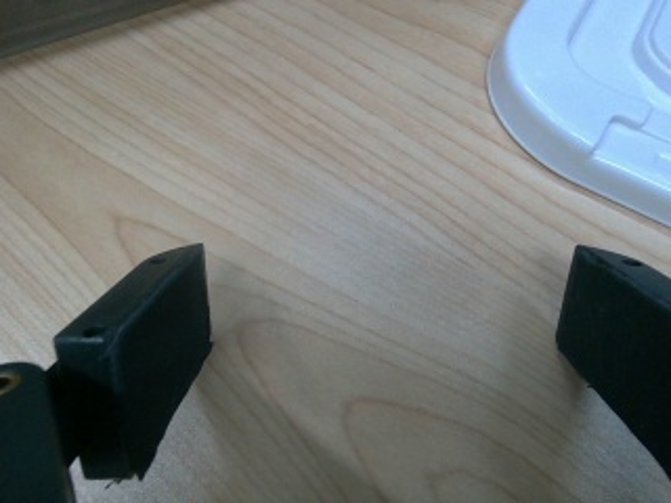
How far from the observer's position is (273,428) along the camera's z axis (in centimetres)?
9.4

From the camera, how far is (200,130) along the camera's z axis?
13.3 cm

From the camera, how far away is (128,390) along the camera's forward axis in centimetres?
6.2

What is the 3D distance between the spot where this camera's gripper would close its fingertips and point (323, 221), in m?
0.020

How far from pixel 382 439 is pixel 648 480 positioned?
5.2 centimetres

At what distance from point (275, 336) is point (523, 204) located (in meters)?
0.071

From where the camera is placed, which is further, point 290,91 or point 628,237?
point 290,91

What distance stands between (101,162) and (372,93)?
81mm

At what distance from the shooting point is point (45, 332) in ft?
0.346

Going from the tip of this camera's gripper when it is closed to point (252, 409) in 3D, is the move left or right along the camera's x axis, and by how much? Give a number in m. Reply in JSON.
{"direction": "left", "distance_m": 0.027}

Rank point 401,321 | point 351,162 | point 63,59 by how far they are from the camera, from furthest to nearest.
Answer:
point 63,59 > point 351,162 > point 401,321

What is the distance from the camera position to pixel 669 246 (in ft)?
0.364

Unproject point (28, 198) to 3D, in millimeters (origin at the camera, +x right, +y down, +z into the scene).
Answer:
(-84, -15, 124)

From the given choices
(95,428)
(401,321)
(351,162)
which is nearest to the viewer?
(95,428)

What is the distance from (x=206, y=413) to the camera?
3.77 inches

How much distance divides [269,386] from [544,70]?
11.1 centimetres

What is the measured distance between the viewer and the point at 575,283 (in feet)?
0.273

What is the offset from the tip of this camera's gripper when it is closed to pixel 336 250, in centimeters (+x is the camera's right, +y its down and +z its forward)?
(-0.9, -0.7, 0.1)

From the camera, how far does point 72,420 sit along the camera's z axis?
0.200 ft

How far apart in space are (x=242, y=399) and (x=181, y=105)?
91 millimetres

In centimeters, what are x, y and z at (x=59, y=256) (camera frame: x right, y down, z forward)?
(-7.0, 0.1, 11.5)

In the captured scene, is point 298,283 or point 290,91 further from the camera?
point 290,91

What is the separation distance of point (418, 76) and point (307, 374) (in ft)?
0.319

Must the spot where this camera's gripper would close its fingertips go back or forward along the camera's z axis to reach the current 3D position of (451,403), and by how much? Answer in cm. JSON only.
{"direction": "back", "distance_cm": 1.7}

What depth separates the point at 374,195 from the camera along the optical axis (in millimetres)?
121

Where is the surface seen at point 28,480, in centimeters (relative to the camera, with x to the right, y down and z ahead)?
(-3.0, 2.2, 4.4)

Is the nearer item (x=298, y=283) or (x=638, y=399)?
(x=638, y=399)
